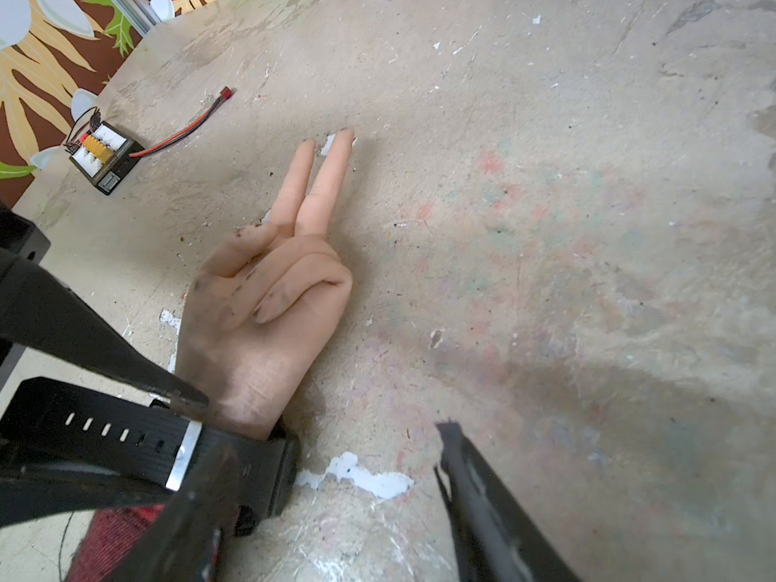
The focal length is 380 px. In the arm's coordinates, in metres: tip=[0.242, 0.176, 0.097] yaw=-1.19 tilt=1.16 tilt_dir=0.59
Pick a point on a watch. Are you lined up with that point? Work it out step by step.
Watch: at (267, 468)
Where the gripper would land if lowered vertically: (436, 498)
Offset right in the image ≈ -0.060 m
Offset up in the image ≈ 0.009 m
Image right, in the arm's axes = (cos(yaw), sin(yaw)) = (cos(-1.19), sin(-1.19)) = (0.372, -0.928)
Image up, in the arm's axes = (-sin(yaw), cos(yaw)) = (0.928, 0.372)
Move = offset right * image right + offset up * image up = -0.060 * (0.372, -0.928) + 0.009 * (0.928, 0.372) = (-0.014, 0.059) m
Goal = tip + move = (0.242, 0.176) + (-0.014, 0.059) = (0.228, 0.235) m
Distance to move = sqrt((-0.014)^2 + 0.059^2) = 0.061 m
Lined up (within 0.02 m)? 0.061 >= 0.02, so no
